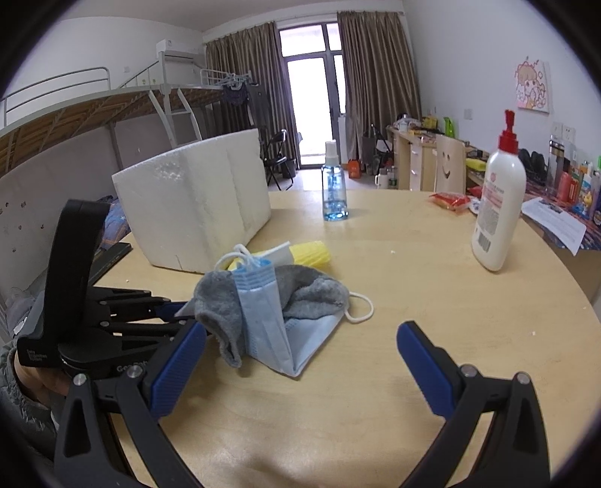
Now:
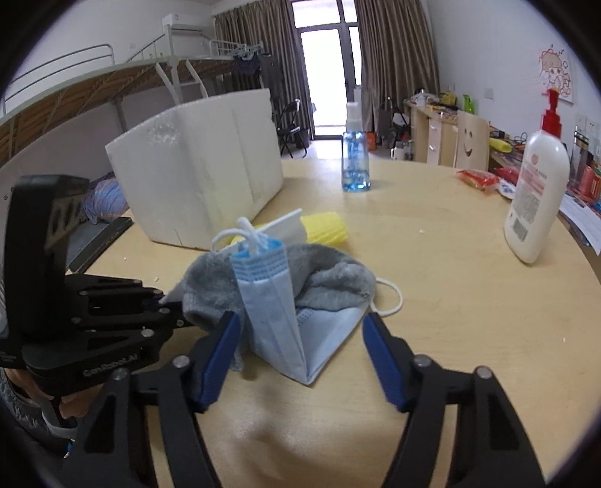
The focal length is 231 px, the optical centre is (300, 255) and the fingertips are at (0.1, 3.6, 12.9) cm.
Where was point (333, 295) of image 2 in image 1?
[313, 306]
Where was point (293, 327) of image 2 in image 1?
[281, 327]
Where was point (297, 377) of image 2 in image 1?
[286, 371]
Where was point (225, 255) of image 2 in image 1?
[227, 272]
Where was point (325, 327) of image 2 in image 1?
[307, 332]
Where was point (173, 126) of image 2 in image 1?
[179, 165]
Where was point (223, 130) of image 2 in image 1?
[220, 168]
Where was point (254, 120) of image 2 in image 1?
[246, 159]
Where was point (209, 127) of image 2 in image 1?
[208, 166]
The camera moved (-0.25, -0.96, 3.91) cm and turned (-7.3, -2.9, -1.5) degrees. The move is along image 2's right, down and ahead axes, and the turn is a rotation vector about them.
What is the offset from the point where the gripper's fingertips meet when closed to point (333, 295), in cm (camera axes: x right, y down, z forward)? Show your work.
Same point in image 1: (313, 306)
Lens distortion: small
With the camera's turn undone = (313, 306) rotated by (7.3, 2.9, 1.5) degrees = (323, 276)
Disparity in y = 276 - 295 = -19 px
Pixels from centre = 276 - 255 = 21 px
Depth = (focal length · move down - pixels from centre · move ahead) / disparity = (231 · (-0.96) - 21 · 3.91) / (-19) = (-221.76 - 82.11) / (-19) = -303.87 / (-19) = 16.0 cm
Right of the camera = (x - centre x) · depth / focal length = (333 - 300) · 16.0 / 231 = 2.3 cm
Down from the camera = (y - centre y) · depth / focal length = (295 - 255) · 16.0 / 231 = 2.8 cm
From the fingertips = (right, down, depth) - fingertips = (2.3, 2.8, 16.0) - (0.1, 3.6, 12.9) = (2.2, -0.8, 3.1) cm
If I closed now, would that point be between the fingertips? no
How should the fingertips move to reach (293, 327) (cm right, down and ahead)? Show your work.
Same point in image 1: (281, 327)
Lens distortion: small
With the camera's turn undone = (281, 327) rotated by (7.3, 2.9, 1.5) degrees = (292, 295)
Disparity in y = 295 - 327 = -32 px
Pixels from centre = 295 - 255 = 40 px
Depth = (focal length · move down - pixels from centre · move ahead) / disparity = (231 · (-0.96) - 40 · 3.91) / (-32) = (-221.76 - 156.4) / (-32) = -378.16 / (-32) = 11.8 cm
Right of the camera = (x - centre x) · depth / focal length = (293 - 300) · 11.8 / 231 = -0.4 cm
Down from the camera = (y - centre y) · depth / focal length = (327 - 255) · 11.8 / 231 = 3.7 cm
From the fingertips = (right, down, depth) - fingertips = (-0.4, 3.7, 11.8) - (0.1, 3.6, 12.9) = (-0.5, 0.1, -1.1) cm
If I closed now, would that point be between the fingertips? yes
